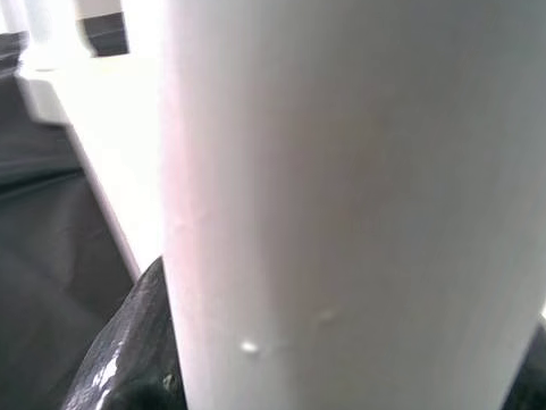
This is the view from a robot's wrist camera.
The leg located at (x=357, y=214) is at a depth of 5.1 cm.
Seen from the camera, the spot at (x=178, y=354) lies at a depth of 6.0 cm.
Between the spot at (x=389, y=191) and the spot at (x=89, y=117), the one closer to the camera is the spot at (x=389, y=191).
The distance between the lens and the spot at (x=154, y=329) is 6.3 cm.
Relative to the camera, the spot at (x=463, y=118) sits at a depth of 4.6 cm.
The distance from the leg located at (x=357, y=214) to the spot at (x=89, y=117) is 26.1 cm.
